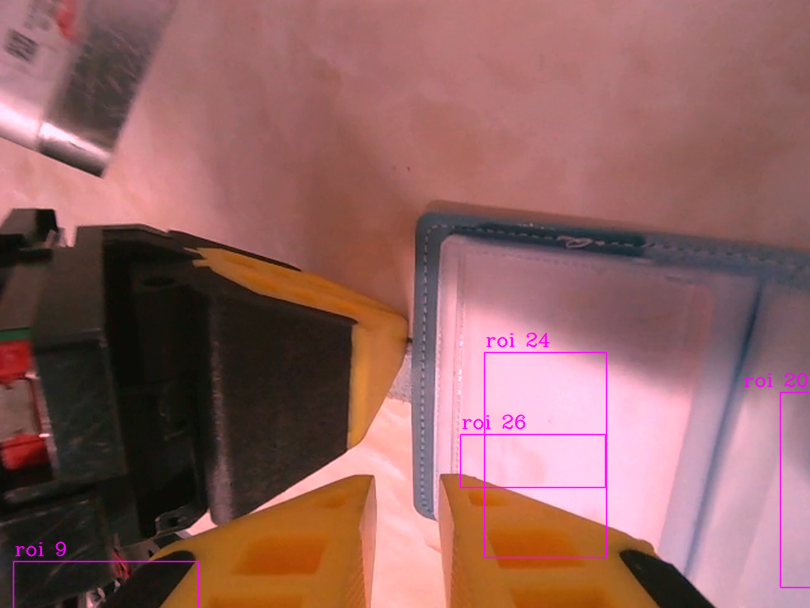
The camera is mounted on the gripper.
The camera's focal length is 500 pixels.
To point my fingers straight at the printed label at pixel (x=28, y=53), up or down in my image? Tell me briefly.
I'd say up.
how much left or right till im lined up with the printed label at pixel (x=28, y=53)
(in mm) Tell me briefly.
Estimate: 54 millimeters left.
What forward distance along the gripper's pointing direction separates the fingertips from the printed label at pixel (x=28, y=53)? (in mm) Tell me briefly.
10 millimeters more.
